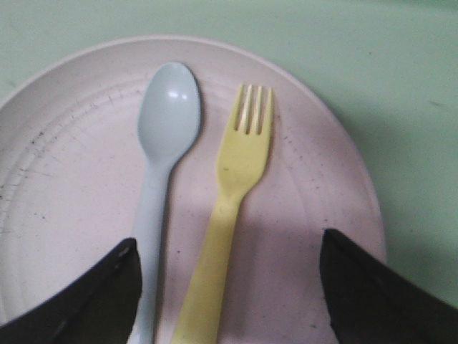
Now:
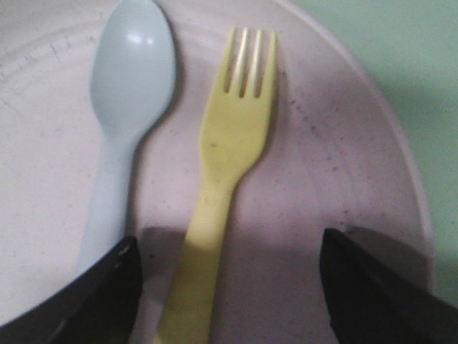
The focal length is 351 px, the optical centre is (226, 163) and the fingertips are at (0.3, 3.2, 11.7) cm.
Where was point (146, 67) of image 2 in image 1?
[178, 112]
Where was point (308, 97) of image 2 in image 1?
[296, 134]
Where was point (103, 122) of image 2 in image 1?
[147, 153]
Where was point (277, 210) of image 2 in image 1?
[274, 218]
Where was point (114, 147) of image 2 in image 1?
[156, 171]
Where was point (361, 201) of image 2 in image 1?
[336, 211]
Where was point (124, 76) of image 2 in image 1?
[162, 119]
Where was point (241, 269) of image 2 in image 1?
[246, 262]
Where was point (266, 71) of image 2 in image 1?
[265, 115]
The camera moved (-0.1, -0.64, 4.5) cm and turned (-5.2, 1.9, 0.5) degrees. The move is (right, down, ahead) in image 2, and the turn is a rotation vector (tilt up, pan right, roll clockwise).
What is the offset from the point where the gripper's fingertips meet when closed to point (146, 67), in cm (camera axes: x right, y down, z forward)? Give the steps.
Match in image 1: (178, 112)
Lens distortion: small
With the camera's turn undone = (178, 112) rotated by (5.2, -1.9, -0.5) degrees = (165, 79)
Parallax in x = 165 - 146 = 19 px
Pixels from centre = 165 - 226 = -61 px
Depth = (focal length * move right - pixels from centre * move ahead) / parallax = (351 * (-0.1) - (-61) * 4.5) / 19 = (-35.1 - (-274.5)) / 19 = 239.4 / 19 = 12.6 cm
Right of the camera = (x - centre x) * depth / focal length = (146 - 226) * 12.6 / 351 = -2.9 cm
Down from the camera = (y - centre y) * depth / focal length = (67 - 163) * 12.6 / 351 = -3.4 cm
Offset = (right, down, depth) - fingertips = (-2.9, -3.4, 12.6) - (0.3, 3.2, 11.7) = (-3.2, -6.6, 0.9) cm
Would closing now pinch that exact spot? no
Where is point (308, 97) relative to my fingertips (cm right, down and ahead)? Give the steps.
Match in image 1: (296, 134)
Lens distortion: small
With the camera's turn undone = (296, 134) rotated by (5.2, -1.9, -0.5) degrees = (284, 101)
Parallax in x = 284 - 308 = -24 px
Pixels from centre = 284 - 226 = 58 px
Depth = (focal length * move right - pixels from centre * move ahead) / parallax = (351 * (-0.1) - 58 * 4.5) / (-24) = (-35.1 - 261) / (-24) = -296.1 / (-24) = 12.3 cm
Right of the camera = (x - centre x) * depth / focal length = (308 - 226) * 12.3 / 351 = 2.9 cm
Down from the camera = (y - centre y) * depth / focal length = (97 - 163) * 12.3 / 351 = -2.3 cm
Offset = (right, down, depth) - fingertips = (2.9, -2.3, 12.3) - (0.3, 3.2, 11.7) = (2.6, -5.5, 0.6) cm
Would closing now pinch that exact spot? no
